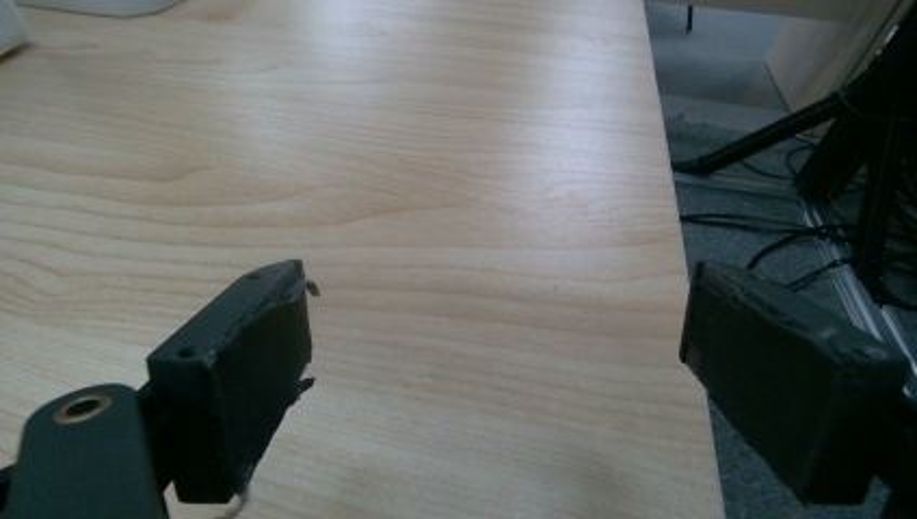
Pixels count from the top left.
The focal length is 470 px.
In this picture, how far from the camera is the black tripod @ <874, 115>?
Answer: Depth: 97.8 cm.
